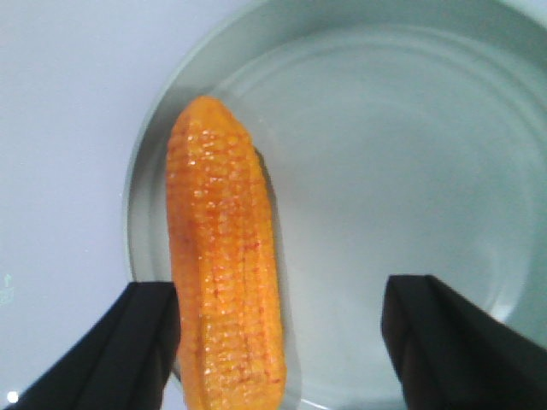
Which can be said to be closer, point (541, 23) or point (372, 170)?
point (541, 23)

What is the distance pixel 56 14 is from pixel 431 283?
0.229 m

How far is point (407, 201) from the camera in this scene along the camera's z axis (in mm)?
175

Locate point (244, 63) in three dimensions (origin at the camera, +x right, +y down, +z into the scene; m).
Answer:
(-0.012, -0.056, 0.181)

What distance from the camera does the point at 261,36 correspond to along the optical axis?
0.172 metres

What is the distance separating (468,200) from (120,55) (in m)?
0.178

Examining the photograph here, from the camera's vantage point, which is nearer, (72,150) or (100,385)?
(100,385)

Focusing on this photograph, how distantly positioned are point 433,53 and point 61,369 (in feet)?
0.515

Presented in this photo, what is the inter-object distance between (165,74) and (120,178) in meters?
0.059

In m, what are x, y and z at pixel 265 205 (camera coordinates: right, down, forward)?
(-0.002, 0.004, 0.167)

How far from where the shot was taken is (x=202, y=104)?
0.168 m

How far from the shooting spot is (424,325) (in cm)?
9.1

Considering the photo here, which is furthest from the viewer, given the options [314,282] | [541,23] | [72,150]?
[72,150]

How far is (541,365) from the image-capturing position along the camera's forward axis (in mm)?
72

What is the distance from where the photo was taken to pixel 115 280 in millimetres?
227

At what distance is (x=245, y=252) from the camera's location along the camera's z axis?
161 millimetres

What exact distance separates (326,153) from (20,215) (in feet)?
0.595

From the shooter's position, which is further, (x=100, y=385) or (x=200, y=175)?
(x=200, y=175)

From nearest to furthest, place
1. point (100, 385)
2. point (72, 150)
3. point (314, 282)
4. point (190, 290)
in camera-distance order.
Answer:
point (100, 385) → point (190, 290) → point (314, 282) → point (72, 150)

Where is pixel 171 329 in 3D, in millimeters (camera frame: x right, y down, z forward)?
(-24, 32, 100)

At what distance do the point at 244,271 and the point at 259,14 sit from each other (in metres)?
0.099

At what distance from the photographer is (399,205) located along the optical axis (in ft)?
0.576

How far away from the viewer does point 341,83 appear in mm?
176
